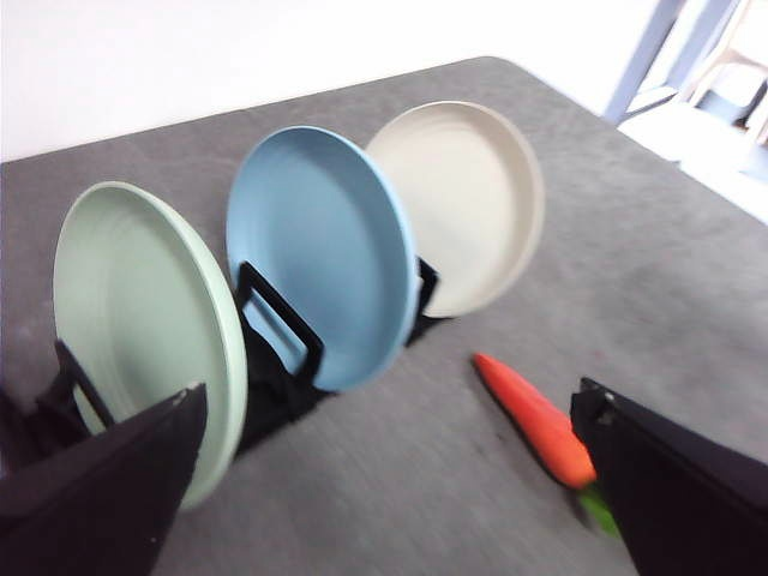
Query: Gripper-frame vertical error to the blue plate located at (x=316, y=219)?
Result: Down 1.1 inches.
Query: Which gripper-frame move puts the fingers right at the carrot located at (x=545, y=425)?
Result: Right 5.0 inches, down 7.6 inches, forward 10.7 inches.
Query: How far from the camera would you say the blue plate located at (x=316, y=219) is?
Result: 17.1 inches.
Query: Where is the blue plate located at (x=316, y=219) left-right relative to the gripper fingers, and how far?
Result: Left 2.4 inches.
